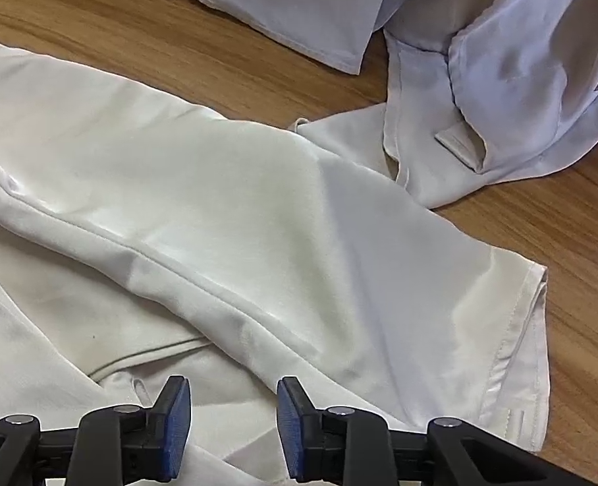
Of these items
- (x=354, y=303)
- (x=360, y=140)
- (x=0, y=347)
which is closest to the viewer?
(x=0, y=347)

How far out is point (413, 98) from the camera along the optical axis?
33.8cm

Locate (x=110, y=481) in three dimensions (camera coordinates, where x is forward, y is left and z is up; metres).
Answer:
(0.064, 0.028, -0.036)

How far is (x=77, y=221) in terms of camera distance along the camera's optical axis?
8.76 inches

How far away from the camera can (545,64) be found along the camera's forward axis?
349mm

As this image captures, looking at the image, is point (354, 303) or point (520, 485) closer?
point (520, 485)

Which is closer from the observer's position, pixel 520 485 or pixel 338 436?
pixel 520 485

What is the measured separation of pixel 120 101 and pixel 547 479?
0.902ft

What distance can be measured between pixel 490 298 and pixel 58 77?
292 mm

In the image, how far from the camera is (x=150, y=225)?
23.4 cm

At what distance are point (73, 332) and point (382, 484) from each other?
17.3 centimetres

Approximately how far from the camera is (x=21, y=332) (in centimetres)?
19.2

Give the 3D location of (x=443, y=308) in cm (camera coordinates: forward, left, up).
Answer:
(26.2, -8.0, -3.5)

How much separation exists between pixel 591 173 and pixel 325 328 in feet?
1.018

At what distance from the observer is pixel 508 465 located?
2.92 inches

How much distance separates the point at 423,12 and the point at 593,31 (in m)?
0.142

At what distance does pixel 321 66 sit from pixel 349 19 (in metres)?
0.040

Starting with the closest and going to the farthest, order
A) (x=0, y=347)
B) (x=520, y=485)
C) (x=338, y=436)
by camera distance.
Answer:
(x=520, y=485), (x=338, y=436), (x=0, y=347)

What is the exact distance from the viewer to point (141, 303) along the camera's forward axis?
0.702 ft

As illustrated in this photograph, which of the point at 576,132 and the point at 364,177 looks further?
the point at 576,132

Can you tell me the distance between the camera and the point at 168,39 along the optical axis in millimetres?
320

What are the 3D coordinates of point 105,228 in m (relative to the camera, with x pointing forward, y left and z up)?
(0.226, 0.093, 0.008)

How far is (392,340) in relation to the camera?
243 millimetres
